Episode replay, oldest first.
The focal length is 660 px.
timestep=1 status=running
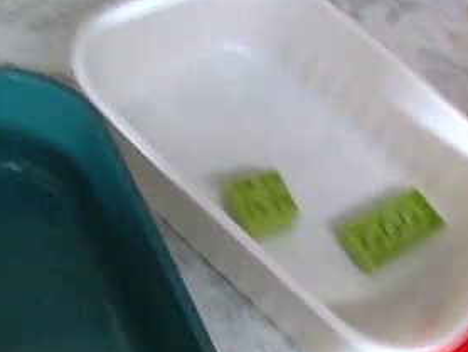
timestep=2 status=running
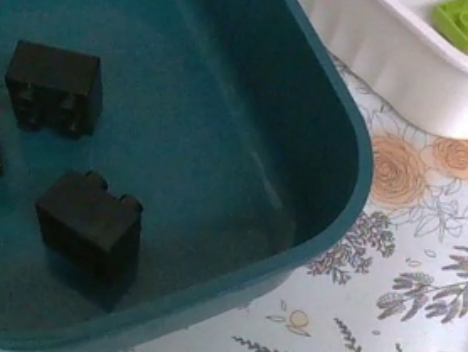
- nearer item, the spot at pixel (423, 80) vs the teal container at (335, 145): the teal container at (335, 145)
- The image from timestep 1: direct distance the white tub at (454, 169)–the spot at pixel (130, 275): 0.202 m
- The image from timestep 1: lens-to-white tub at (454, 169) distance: 0.388 m
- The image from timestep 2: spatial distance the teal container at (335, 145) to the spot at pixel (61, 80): 0.109 m
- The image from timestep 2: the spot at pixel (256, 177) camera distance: 0.293 m
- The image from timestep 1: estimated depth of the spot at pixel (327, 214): 0.388 m
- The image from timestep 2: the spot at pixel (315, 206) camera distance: 0.266 m
